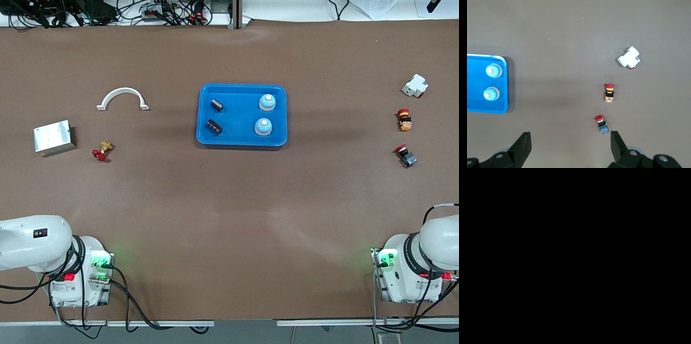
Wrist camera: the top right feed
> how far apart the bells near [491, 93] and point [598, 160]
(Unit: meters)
They're about 0.59 m apart.
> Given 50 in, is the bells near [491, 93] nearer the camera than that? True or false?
True
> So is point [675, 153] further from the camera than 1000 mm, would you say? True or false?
False
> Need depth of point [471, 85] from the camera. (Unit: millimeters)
Depth: 634 mm.
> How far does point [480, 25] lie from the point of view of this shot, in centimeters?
About 59 cm from the camera.
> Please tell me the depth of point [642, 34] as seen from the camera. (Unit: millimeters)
Depth: 555 mm.
